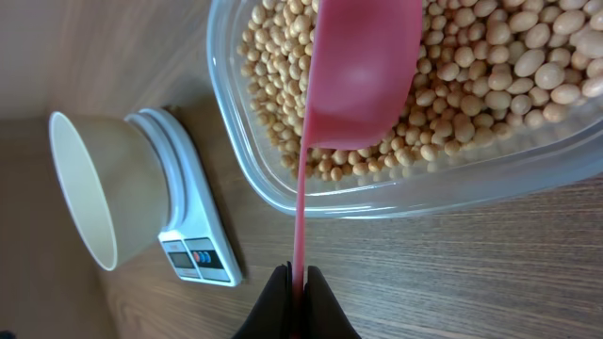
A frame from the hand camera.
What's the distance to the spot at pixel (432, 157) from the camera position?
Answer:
About 12.2 centimetres
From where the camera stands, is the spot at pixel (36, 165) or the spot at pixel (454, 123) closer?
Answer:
The spot at pixel (454, 123)
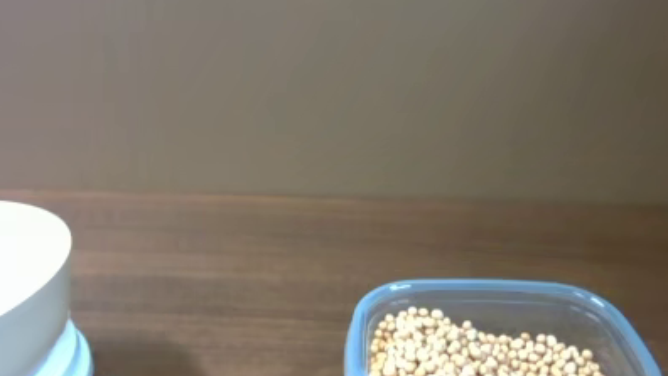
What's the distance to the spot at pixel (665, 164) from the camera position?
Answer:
About 60.1 centimetres
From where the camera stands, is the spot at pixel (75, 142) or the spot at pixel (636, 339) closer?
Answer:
The spot at pixel (636, 339)
